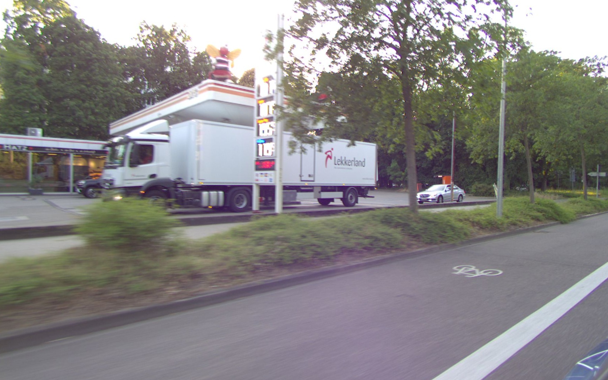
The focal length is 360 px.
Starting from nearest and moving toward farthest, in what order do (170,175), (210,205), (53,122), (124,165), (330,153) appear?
1. (124,165)
2. (170,175)
3. (210,205)
4. (330,153)
5. (53,122)

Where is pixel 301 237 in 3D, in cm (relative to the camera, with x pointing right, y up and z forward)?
(-5, -87, 689)

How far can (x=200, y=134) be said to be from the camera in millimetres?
14433

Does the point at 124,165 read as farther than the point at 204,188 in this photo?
No

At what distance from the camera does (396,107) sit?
11541mm

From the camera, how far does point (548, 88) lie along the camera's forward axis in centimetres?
1567

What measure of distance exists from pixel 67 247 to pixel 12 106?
134 ft

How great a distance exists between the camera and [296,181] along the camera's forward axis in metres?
17.9

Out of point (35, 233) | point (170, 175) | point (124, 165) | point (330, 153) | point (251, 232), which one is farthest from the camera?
point (330, 153)

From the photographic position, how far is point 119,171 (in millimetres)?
12692

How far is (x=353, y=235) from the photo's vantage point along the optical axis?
749cm

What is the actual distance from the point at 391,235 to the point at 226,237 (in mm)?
3595

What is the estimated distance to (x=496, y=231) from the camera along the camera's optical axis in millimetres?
11126

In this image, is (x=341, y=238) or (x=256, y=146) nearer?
(x=341, y=238)

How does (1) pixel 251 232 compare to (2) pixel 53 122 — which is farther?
(2) pixel 53 122

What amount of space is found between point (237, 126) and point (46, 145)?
1948 cm

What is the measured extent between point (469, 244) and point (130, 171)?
11257 millimetres

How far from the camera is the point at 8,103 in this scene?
3699cm

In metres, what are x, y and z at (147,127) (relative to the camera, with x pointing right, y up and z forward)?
(-5.83, 2.26, 13.37)

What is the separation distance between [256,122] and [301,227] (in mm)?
7566

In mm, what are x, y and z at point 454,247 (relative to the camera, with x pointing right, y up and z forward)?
(3654, -1344, 8877)

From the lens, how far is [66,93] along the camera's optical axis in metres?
38.1

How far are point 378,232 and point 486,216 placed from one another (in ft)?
18.7
